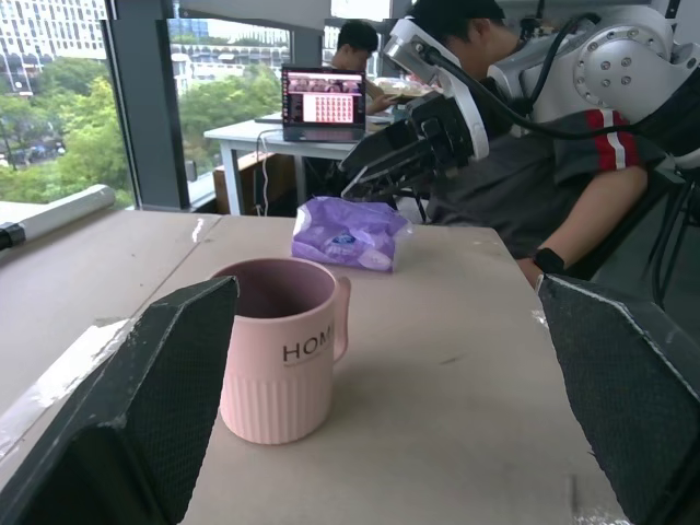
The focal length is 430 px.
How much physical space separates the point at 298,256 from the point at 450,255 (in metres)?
0.188

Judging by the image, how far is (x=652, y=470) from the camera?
6.2 cm

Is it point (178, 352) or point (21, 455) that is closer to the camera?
point (178, 352)

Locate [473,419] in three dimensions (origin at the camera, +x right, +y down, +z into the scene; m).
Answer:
(0.082, 0.107, 0.291)

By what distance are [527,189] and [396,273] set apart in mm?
546

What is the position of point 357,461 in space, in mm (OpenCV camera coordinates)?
(3, 120, 258)

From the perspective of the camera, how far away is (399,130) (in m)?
0.342

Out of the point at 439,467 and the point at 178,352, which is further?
the point at 439,467

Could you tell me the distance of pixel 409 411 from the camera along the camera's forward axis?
11.61 inches

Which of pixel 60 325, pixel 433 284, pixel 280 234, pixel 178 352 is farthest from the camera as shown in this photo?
pixel 280 234

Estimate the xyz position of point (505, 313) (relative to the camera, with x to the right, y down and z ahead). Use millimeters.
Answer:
(148, 50, 415)

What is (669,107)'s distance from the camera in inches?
11.43

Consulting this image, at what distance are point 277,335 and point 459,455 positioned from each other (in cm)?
13.8

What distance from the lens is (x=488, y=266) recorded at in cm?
51.1

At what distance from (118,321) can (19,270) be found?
6.66 inches

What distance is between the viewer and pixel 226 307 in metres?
0.091

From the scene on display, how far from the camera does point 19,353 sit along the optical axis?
33.2cm

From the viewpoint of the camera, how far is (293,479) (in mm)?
244

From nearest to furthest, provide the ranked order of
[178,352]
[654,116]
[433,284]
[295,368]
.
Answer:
1. [178,352]
2. [295,368]
3. [654,116]
4. [433,284]

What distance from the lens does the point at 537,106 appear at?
12.61 inches

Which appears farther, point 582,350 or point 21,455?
point 21,455

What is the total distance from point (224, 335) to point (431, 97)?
0.930 ft

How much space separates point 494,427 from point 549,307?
222 mm
